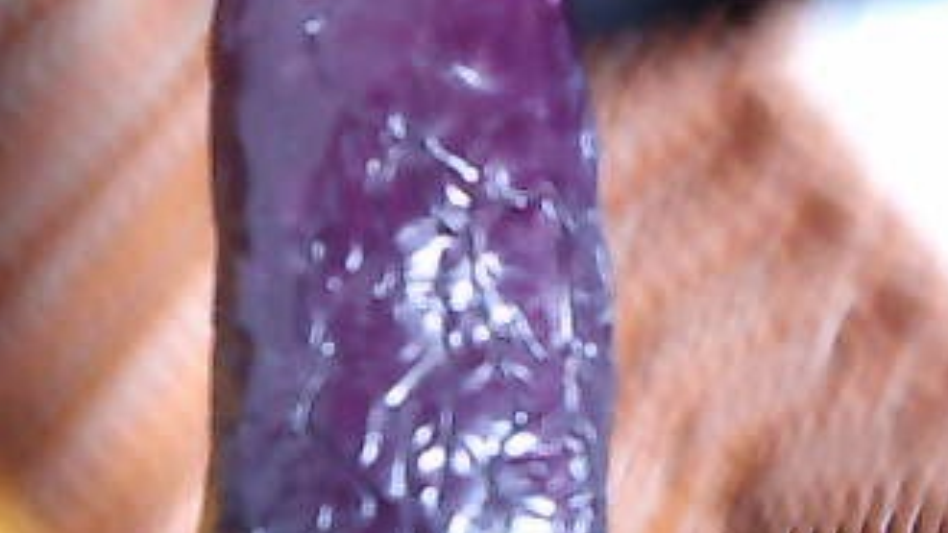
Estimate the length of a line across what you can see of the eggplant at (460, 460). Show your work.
Physical span ≈ 3.0 cm
Edges: (215, 453), (606, 465)
Span in the image = √((606 - 215)² + (465 - 453)²) = 391 px
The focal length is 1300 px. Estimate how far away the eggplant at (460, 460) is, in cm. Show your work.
Distance = focal length × physical span / span in the image = 1300 × 3.0 / 391 = 10.0 cm
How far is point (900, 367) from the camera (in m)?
0.260
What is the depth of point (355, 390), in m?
0.094
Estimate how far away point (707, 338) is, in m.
0.272
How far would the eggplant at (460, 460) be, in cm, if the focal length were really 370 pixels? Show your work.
Distance = focal length × physical span / span in the image = 370 × 3.0 / 391 = 2.8 cm
